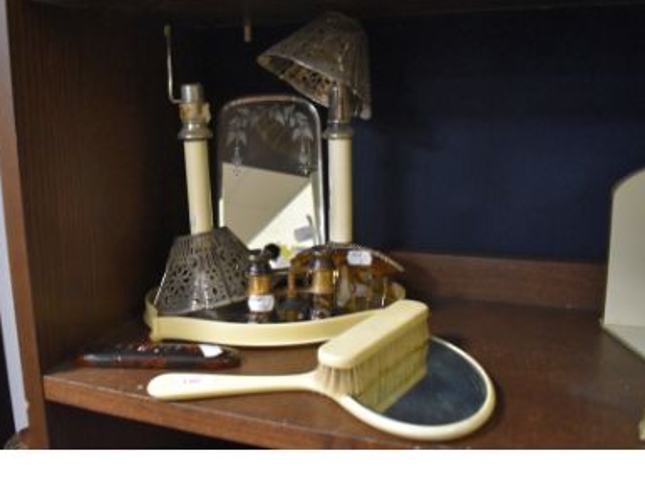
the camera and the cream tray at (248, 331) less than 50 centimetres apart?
Nope
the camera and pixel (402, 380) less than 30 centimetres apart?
Nope
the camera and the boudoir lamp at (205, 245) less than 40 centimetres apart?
Nope
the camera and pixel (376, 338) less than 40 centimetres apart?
Nope
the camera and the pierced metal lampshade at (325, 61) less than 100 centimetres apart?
Yep
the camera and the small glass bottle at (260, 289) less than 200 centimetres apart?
Yep
